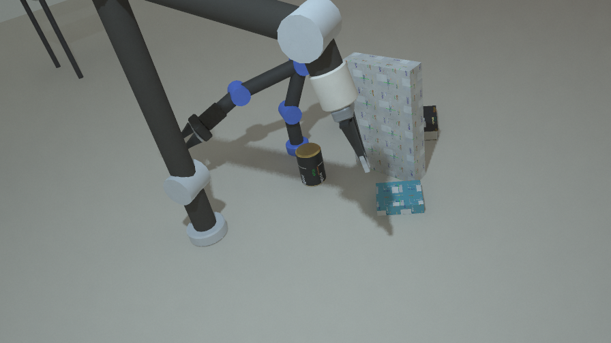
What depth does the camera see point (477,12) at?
approximately 2.21 m
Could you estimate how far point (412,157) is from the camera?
approximately 1.18 m
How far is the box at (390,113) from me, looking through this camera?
approximately 1.15 m
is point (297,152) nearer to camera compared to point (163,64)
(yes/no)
yes
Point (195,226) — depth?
approximately 1.17 m
